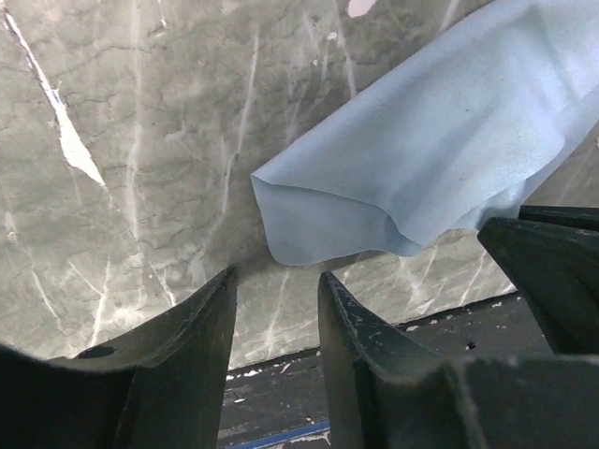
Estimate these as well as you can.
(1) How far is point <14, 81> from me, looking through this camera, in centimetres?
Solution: 10.0 cm
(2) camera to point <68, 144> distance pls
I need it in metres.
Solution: 0.112 m
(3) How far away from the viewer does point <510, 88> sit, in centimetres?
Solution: 12.0 cm
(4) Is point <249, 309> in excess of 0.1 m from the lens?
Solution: yes
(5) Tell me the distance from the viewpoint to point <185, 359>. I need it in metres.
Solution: 0.075 m
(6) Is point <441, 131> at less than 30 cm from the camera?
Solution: yes
